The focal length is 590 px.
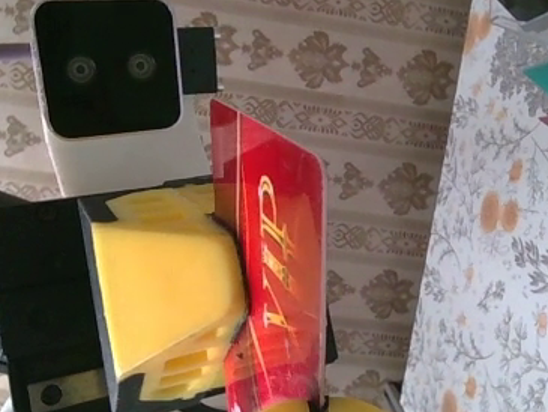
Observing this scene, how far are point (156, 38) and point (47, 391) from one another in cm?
11.2

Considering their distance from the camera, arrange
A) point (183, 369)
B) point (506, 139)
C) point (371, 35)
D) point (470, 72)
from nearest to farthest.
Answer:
1. point (183, 369)
2. point (506, 139)
3. point (470, 72)
4. point (371, 35)

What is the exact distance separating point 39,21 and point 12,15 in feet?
1.90

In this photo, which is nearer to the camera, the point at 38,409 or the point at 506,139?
the point at 38,409

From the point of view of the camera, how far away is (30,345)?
6.84 inches

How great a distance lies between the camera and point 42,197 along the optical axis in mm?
707

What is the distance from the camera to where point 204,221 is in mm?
129

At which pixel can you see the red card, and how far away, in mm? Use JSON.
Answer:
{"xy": [277, 268], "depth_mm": 97}

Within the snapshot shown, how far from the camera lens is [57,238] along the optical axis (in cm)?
17.7

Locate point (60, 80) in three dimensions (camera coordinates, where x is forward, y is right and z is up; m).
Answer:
(0.179, -0.063, 0.037)

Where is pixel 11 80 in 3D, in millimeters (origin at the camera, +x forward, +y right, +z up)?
(683, -298, 143)

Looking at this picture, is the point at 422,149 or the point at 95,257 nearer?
the point at 95,257

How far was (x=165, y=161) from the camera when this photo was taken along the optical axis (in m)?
0.20

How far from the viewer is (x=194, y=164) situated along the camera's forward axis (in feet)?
0.65

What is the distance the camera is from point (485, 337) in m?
0.51

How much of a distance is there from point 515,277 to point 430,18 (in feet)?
1.21

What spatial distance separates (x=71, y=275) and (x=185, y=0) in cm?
57.3

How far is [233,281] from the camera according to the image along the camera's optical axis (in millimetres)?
115
